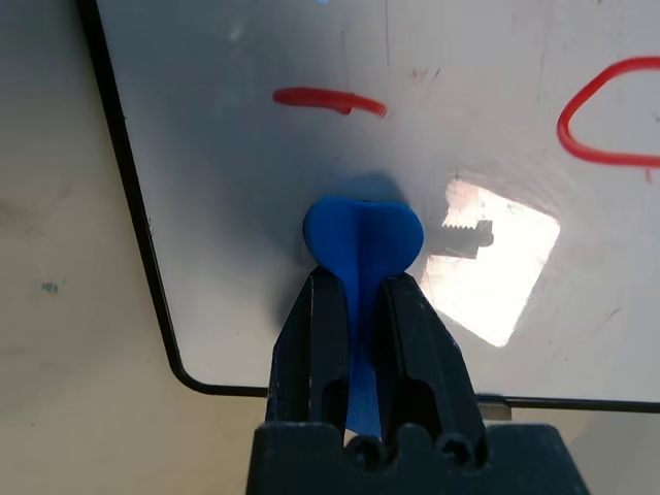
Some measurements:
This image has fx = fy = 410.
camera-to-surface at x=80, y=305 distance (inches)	5.1
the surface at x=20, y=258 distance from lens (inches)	4.7
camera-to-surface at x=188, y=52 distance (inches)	4.2
